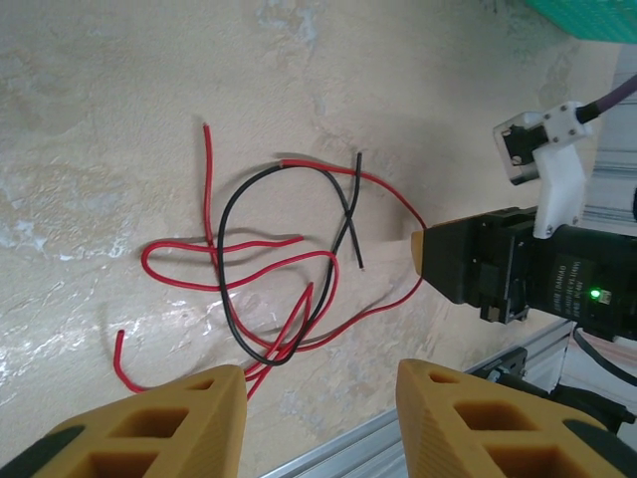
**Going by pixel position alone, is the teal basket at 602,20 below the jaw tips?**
No.

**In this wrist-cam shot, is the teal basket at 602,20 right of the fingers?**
yes

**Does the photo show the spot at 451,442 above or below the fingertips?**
The spot at 451,442 appears below the fingertips in the photo.

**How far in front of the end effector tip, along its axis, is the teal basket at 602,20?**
Depth-wise, along the approach, the teal basket at 602,20 lies in front of the fingers by 32.9 centimeters.

